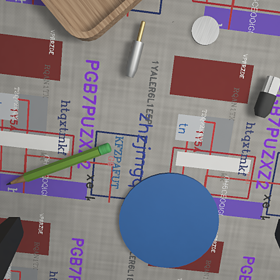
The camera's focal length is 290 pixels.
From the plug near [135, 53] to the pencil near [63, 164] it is 12.1 centimeters.
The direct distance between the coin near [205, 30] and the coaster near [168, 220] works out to 18.0 centimeters.
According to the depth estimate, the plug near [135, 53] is 25.6 centimeters from the camera.
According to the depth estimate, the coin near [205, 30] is 25.8 centimeters from the camera.
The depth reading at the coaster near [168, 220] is 28.6 centimeters.
